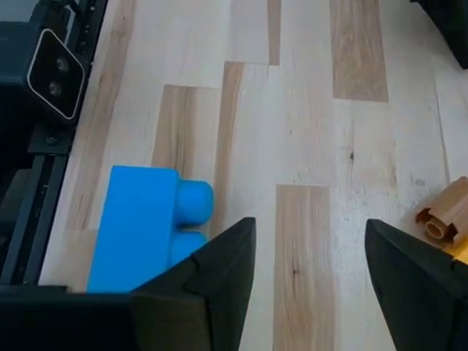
lateral move to align with the brown block located at (451, 211) (mm; use signs: + is left):
-99
tool tip to the blue block located at (150, 229) along axis (mm):
57
fingers to the brown block located at (451, 211) forward along the gripper's axis (mm):
86
the blue block located at (150, 229) left-right offset relative to the gripper (mm; count left as positive):
84
